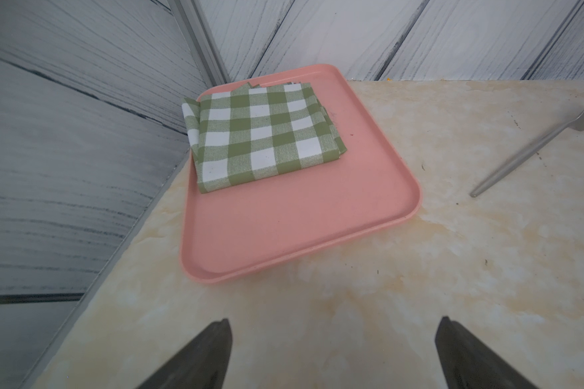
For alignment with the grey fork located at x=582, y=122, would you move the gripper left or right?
right
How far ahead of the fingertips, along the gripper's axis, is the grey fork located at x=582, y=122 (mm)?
205 millimeters
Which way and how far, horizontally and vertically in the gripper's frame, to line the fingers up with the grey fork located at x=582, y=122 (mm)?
right: 298 millimeters, up: 46 millimeters
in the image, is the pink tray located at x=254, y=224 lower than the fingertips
no
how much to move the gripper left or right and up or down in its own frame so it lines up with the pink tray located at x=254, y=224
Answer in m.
left: 0.065 meters, down: 0.026 meters
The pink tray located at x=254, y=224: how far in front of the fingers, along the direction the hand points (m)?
0.111 meters
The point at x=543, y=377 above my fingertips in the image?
no
